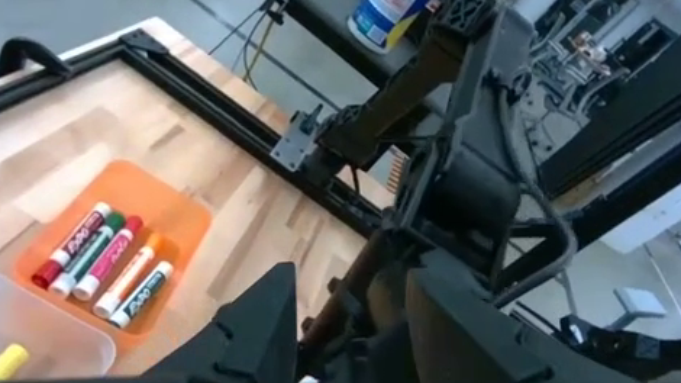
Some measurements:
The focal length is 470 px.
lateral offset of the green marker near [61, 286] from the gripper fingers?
left by 25.0 centimeters
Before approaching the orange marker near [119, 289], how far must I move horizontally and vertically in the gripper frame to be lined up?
left by 20.8 centimeters; down by 18.4 centimeters
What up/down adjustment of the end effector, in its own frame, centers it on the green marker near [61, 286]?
down by 16.6 centimeters
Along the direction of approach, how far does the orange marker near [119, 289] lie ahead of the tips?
31.4 centimeters
